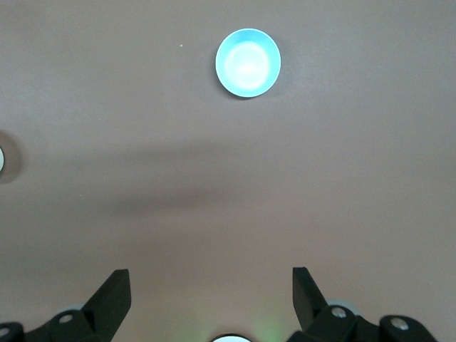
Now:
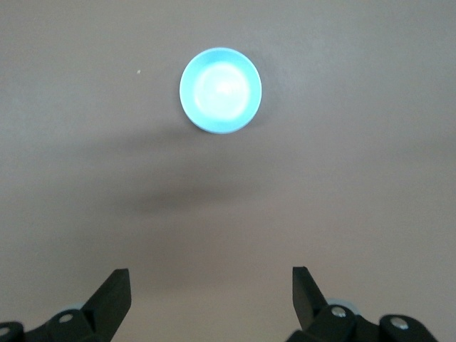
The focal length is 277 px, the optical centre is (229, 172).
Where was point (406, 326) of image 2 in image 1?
on the gripper
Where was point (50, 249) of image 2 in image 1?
[90, 190]
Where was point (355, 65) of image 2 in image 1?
[357, 53]
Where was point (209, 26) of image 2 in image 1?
[241, 12]
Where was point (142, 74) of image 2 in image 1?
[184, 46]
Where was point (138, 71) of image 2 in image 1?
[180, 44]
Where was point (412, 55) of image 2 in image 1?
[403, 47]
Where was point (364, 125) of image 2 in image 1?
[361, 103]
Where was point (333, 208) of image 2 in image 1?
[331, 171]
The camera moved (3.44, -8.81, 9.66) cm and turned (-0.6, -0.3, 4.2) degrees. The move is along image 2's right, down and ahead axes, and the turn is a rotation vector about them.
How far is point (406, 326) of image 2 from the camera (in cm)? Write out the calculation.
In image 1: it moves with the camera, so can't triangulate
Depth by eye ≈ 9.2 cm
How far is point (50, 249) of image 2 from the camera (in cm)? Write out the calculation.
In image 1: (90, 190)
Lens distortion: small
Corrected for the turn = (90, 190) rotated by (0.6, 0.3, -4.2) degrees = (93, 197)
Shift in y = 197 - 249 = -52 px
Pixels from centre = 197 - 172 = 25 px
Depth = (focal length · move down - pixels from centre · move ahead) / shift = (277 · (-8.81) - 25 · 9.66) / (-52) = (-2440.37 - 241.5) / (-52) = -2681.87 / (-52) = 51.6 cm
